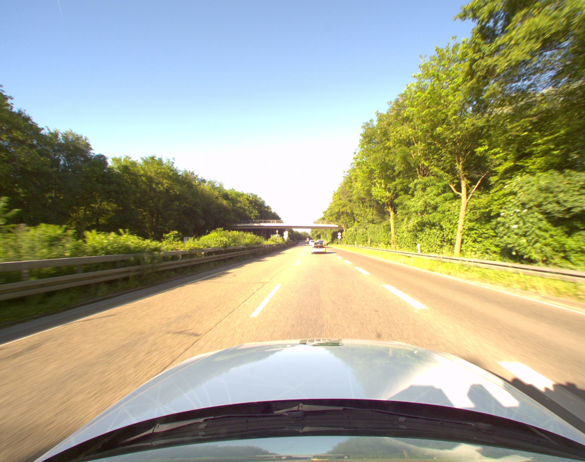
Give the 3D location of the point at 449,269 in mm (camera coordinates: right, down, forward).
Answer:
(6918, 1679, 10896)

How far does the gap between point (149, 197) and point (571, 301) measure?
4965cm

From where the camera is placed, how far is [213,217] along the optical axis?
61.7 meters

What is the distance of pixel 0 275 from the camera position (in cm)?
628

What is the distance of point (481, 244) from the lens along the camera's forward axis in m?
14.1

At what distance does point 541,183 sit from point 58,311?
1624cm

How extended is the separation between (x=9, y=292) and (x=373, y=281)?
9523 millimetres

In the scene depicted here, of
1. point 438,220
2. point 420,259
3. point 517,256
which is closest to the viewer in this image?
point 517,256

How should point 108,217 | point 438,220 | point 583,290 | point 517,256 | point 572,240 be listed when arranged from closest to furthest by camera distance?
point 583,290 < point 572,240 < point 517,256 < point 438,220 < point 108,217

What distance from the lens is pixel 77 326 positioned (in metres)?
5.31

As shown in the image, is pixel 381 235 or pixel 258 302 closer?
pixel 258 302

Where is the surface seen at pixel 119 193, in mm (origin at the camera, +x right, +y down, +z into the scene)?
(-21069, -4484, 34809)

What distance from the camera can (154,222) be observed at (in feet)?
185

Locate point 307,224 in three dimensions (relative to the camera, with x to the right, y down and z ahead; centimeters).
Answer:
(469, -188, 7485)

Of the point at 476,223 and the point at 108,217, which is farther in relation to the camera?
the point at 108,217

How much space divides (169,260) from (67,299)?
5.83 m

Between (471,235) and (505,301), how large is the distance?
34.6 ft

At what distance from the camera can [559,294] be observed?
227 inches

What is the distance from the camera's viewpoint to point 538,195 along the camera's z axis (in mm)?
9401

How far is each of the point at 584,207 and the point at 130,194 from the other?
42.3 meters

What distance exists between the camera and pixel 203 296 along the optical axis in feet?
25.6

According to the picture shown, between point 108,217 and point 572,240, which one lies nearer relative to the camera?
point 572,240

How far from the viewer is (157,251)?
11.2 meters
